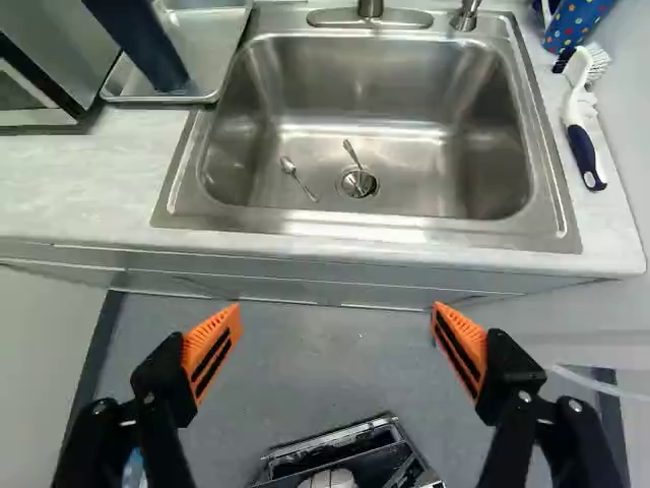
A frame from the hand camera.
Input: What's nearer the camera in this picture, the pale tabletop at [81, 193] or the surface at [213, 47]? Don't guess: give missing if it isn't shown.
Output: the pale tabletop at [81, 193]
Input: At which pixel can you see a round drain, and how far away, in meters? Don't guess: give missing if it isn't shown.
Output: [358, 183], 0.596 m
Input: Between the surface at [558, 230] and the surface at [171, 260], how far is it? Give it in meters.
Output: 0.546 m
Input: Where in the image can you see the shallow metallic tray? Don't guess: give missing if it isn't shown.
Output: [219, 50]
